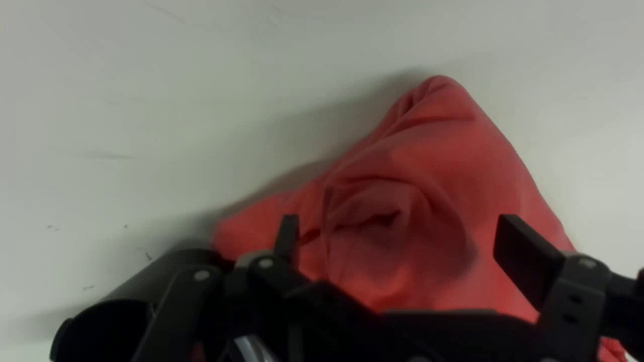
Depth-wise, the cloth at pixel column 452, row 156 or the point at column 330, row 80: which comes first? Return JSON. -> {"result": "cloth at pixel column 452, row 156"}
I'd like the distance from the camera to the point at column 237, row 98. In centimetres, please. Return JSON. -> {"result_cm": 25.0}
Let me know the depth of the point at column 53, row 278. In centimetres, please. Return JSON. -> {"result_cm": 28.9}
If I drew a straight line from the cloth at pixel column 452, row 156 to the point at column 95, row 63, how long would it be (centimetres)? Return JSON. -> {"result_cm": 23.9}
What is the depth value of the point at column 357, row 66 (centimetres)? Return JSON. -> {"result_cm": 24.1}
depth from camera for the point at column 89, row 68
In centimetres, please. Return JSON. -> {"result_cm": 25.3}
Need depth of the point at column 95, row 63 from the camera. In centimetres, please. Return JSON. -> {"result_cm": 25.2}
